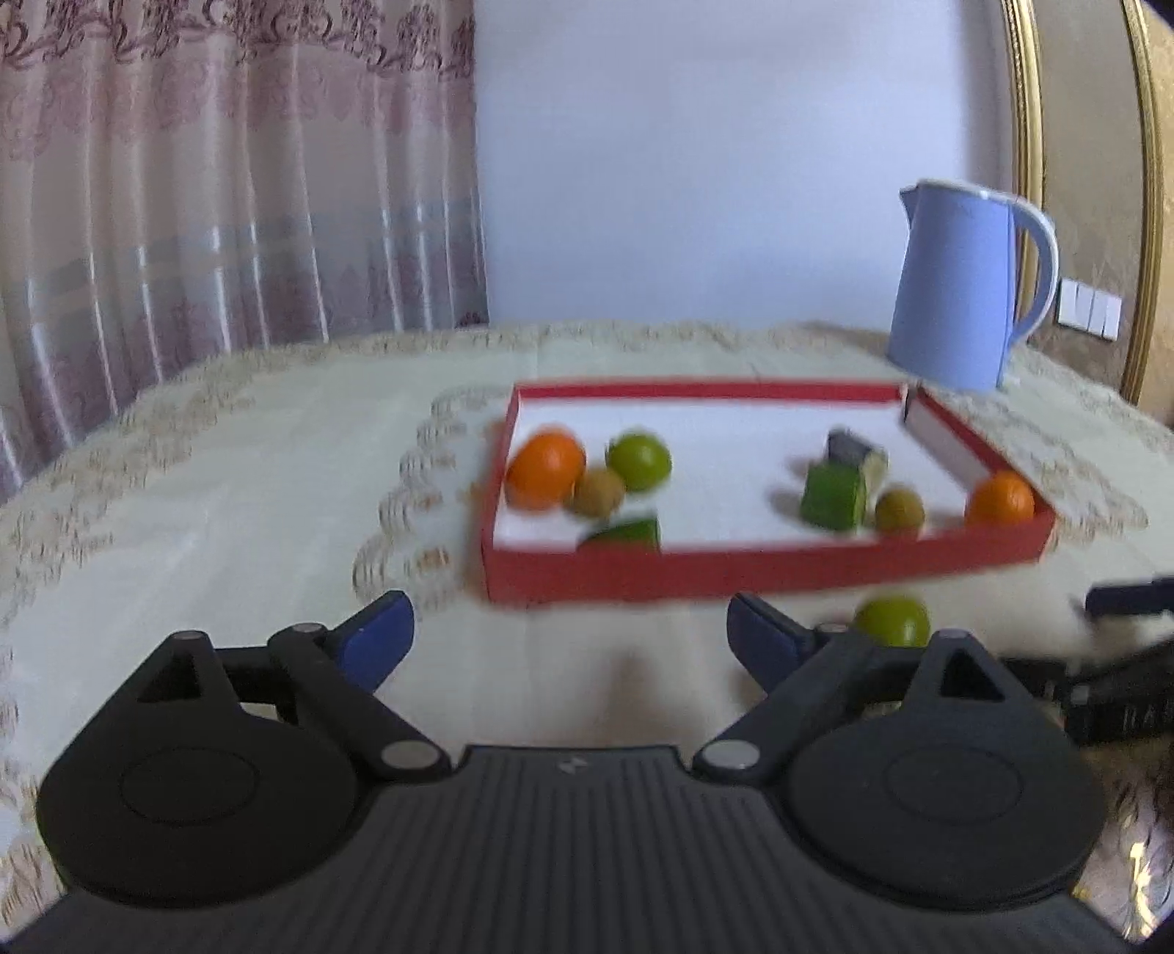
Q: In a horizontally flipped copy of this photo, which side would the small orange seen at 544,472 be on compared with the light blue kettle, left or right?
A: right
Q: If you're looking at the green fruit seen at 637,459 in the image and want to look at the light blue kettle next, which way do you shift your gaze, right or left?
A: right
Q: To push the cream embroidered cloth seen at 266,492 off the nearer of the photo's left and right edges, which side of it do I poke, left or right?
A: right
Q: Is the claim 'the cream embroidered cloth seen at 266,492 is not on the right side of the photo' correct?
A: yes
